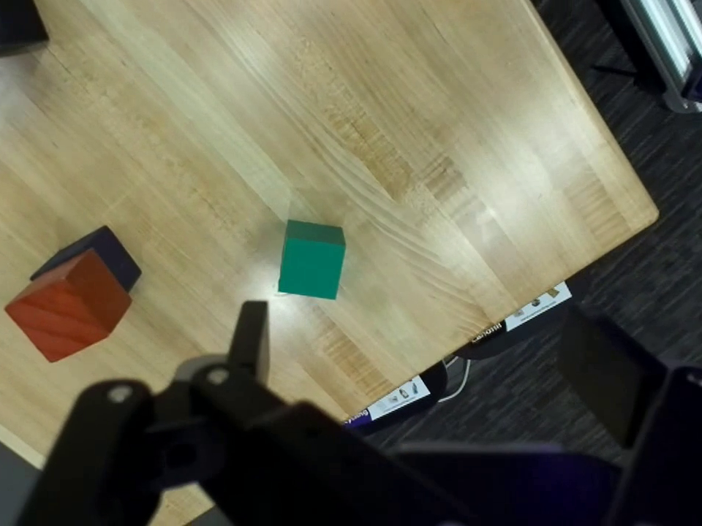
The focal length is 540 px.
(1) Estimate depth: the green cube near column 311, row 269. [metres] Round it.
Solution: 0.39 metres
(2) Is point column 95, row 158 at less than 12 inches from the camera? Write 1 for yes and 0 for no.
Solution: 0
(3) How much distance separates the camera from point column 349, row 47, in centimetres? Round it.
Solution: 37 centimetres
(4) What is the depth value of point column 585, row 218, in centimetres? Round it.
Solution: 44 centimetres
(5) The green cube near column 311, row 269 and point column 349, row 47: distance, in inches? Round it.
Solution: 6 inches
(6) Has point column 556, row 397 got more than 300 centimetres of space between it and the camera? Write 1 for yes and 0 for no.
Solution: 0
